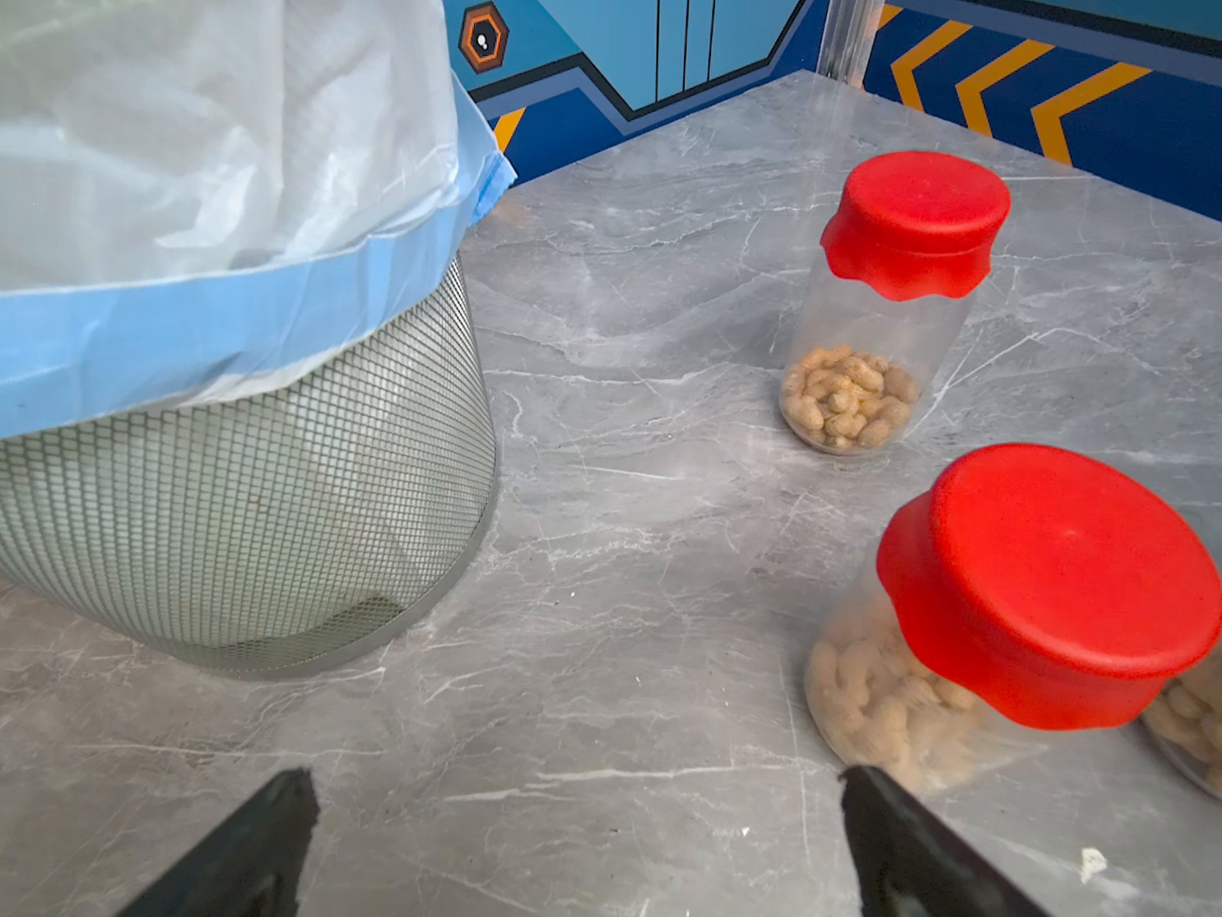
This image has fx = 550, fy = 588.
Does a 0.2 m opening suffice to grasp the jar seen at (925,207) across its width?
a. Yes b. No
a

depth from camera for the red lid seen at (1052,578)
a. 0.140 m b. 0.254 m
a

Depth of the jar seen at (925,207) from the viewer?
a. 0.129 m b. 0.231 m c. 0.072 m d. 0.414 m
b

